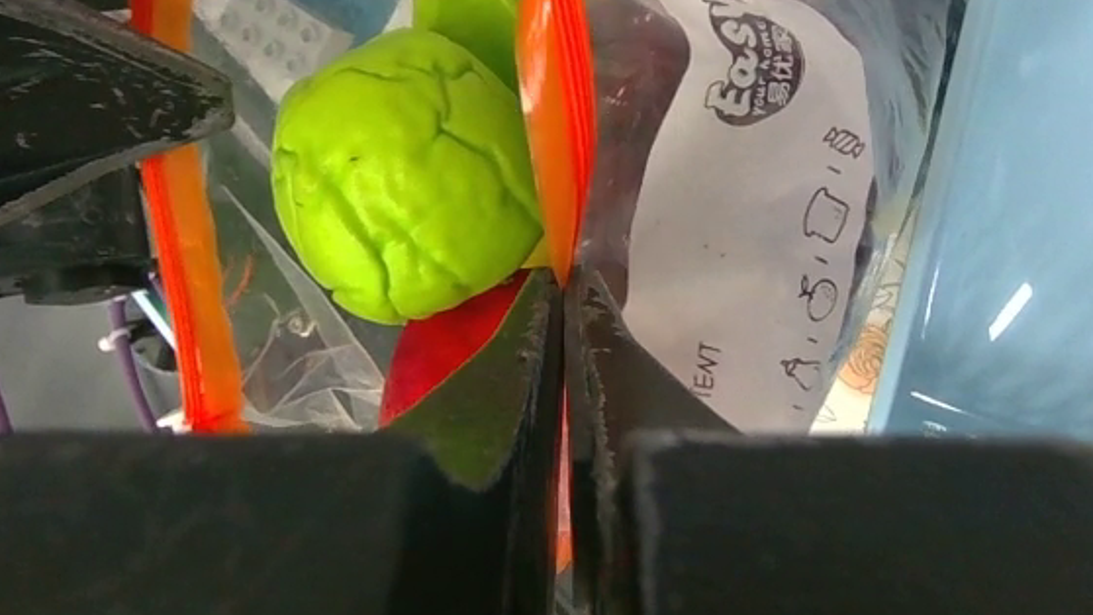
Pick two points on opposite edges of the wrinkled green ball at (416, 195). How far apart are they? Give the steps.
Physical size ≈ 6.4 cm
Edge pixels: (346, 55), (467, 297)
Size in pixels = √((467 − 346)² + (297 − 55)²) = 271 px
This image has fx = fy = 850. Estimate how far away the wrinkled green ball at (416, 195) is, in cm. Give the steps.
Distance = focal length × physical size ÷ size in pixels = 850 × 6.4 ÷ 271 = 20.1 cm
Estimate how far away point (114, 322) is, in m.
0.489
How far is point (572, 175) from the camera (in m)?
0.139
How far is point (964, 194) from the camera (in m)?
0.325
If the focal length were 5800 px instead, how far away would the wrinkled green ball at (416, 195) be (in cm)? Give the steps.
Distance = focal length × physical size ÷ size in pixels = 5800 × 6.4 ÷ 271 = 137.0 cm
